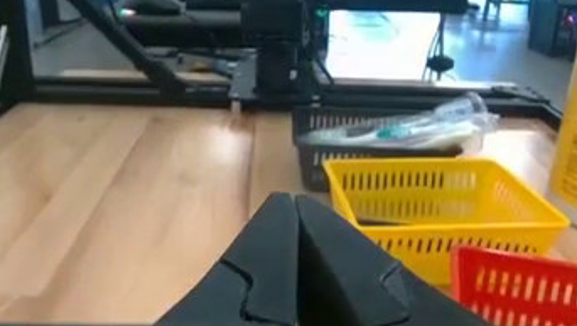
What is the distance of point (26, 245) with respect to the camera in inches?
16.81

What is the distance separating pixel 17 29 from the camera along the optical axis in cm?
70.3

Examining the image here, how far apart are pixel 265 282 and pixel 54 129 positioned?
2.152 ft

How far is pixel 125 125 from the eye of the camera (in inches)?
26.78

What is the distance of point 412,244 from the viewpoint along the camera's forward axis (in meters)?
0.38

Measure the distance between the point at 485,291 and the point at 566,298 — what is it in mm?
46

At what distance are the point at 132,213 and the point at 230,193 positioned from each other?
0.10 meters

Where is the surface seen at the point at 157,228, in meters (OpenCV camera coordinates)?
(-0.111, 0.055, 0.462)

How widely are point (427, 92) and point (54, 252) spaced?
1.897 feet

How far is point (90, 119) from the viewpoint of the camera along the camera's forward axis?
0.69 meters

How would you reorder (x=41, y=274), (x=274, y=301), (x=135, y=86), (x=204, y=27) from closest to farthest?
(x=274, y=301)
(x=41, y=274)
(x=135, y=86)
(x=204, y=27)

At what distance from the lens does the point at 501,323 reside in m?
0.36

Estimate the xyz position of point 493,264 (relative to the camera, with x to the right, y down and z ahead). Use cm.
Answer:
(12.6, 6.2, 35.2)

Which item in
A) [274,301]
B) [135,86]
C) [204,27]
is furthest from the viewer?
[204,27]

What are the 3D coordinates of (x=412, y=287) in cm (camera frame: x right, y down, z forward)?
(1.5, 1.5, 7.0)

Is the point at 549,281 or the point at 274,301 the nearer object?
the point at 274,301

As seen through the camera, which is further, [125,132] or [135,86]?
[135,86]

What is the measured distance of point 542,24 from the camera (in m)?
4.21

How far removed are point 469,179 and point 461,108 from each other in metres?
0.08

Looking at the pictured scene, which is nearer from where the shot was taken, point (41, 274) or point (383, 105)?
point (41, 274)

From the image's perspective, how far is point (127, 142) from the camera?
62.8 cm

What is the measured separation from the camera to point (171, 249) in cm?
43.4

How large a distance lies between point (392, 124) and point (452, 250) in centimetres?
21.9
